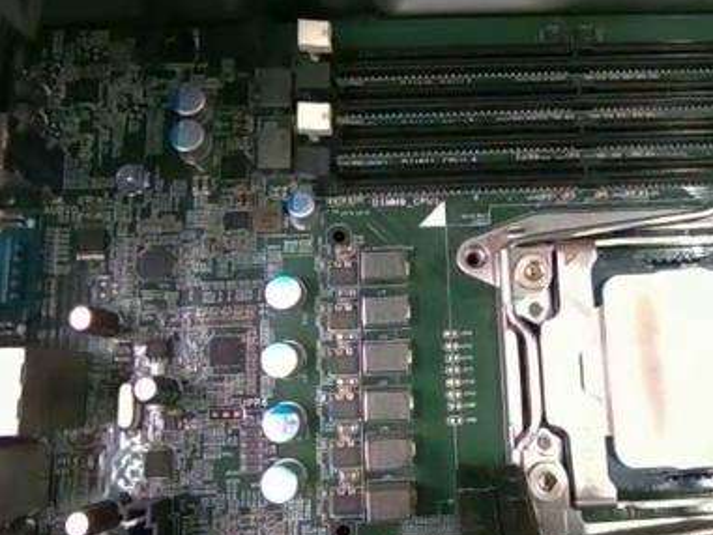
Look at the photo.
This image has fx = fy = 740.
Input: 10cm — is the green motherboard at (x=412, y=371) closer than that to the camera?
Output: no
